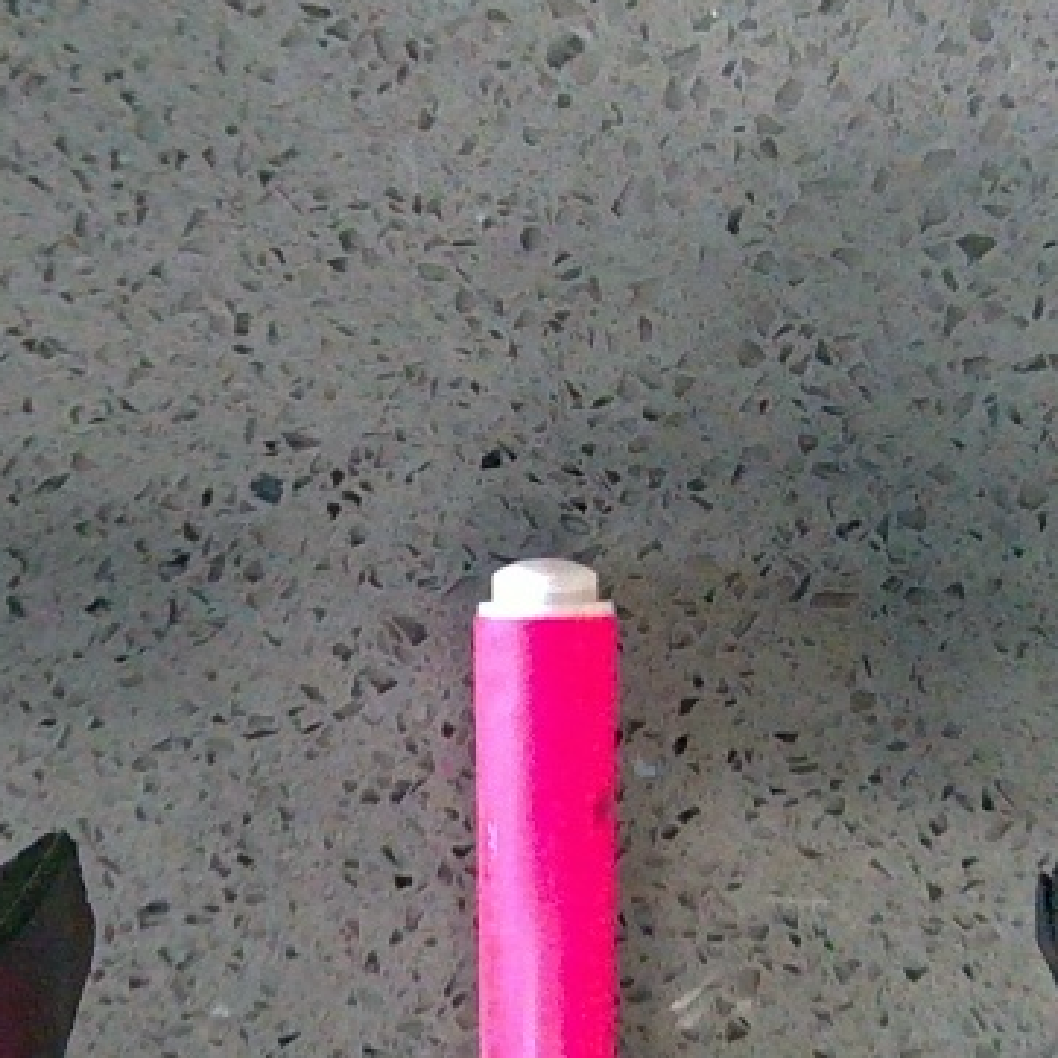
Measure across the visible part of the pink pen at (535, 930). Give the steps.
True size ≈ 1.5 cm
Edge pixels: (480, 930), (615, 930)
Apparent size = 615 − 480 = 135 px
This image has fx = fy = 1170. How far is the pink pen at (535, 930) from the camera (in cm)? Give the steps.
Distance = focal length × true size / apparent size = 1170 × 1.5 / 135 = 13.0 cm
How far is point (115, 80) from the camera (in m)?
0.137
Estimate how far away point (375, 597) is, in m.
0.138
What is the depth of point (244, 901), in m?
0.140
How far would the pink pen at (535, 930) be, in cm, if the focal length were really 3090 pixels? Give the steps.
Distance = focal length × true size / apparent size = 3090 × 1.5 / 135 = 34.3 cm
